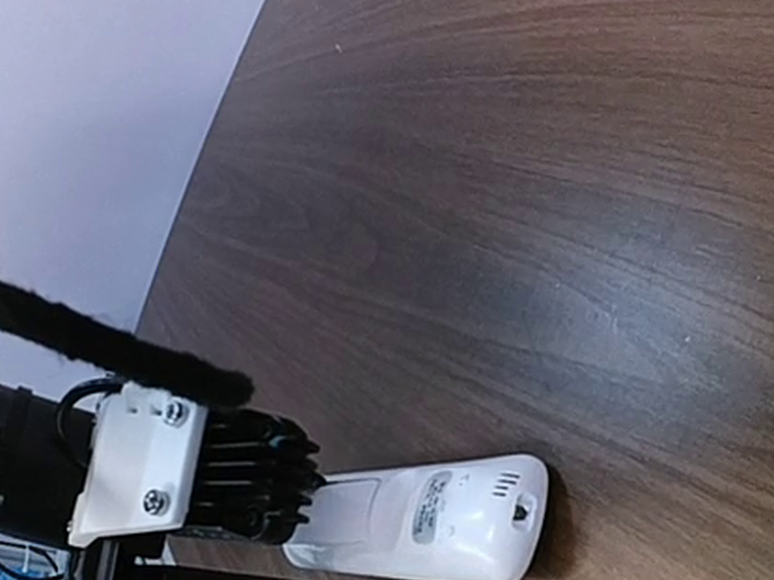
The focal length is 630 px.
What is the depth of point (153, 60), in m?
0.687
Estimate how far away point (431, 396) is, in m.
0.267
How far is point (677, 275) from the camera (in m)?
0.178
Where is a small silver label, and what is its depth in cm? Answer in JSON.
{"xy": [429, 508], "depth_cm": 21.9}
